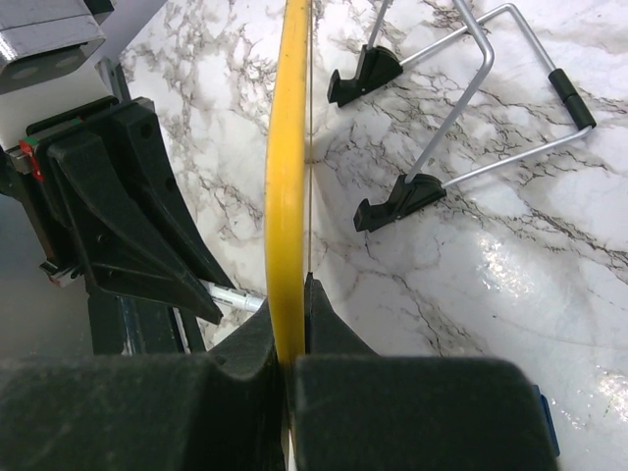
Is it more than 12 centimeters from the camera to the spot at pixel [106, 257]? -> Yes
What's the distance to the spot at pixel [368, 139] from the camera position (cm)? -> Roughly 36.0 centimeters.
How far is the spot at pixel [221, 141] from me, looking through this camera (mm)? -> 471 millimeters from the camera.
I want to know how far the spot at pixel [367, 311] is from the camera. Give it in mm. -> 308 millimeters, roughly.
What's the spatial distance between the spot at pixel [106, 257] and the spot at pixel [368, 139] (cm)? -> Roughly 24.2 centimeters.
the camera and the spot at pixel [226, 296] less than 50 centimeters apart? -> Yes
